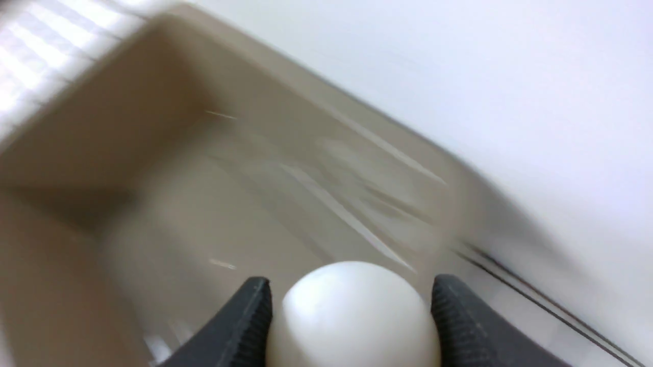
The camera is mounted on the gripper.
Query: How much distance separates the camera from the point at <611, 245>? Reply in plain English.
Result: About 187 mm from the camera.
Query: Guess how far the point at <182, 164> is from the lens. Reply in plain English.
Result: Estimated at 372 mm.
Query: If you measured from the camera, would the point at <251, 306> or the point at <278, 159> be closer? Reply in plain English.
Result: The point at <251, 306> is the nearer one.
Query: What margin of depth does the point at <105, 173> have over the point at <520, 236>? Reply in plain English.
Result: The point at <105, 173> is farther by 141 mm.
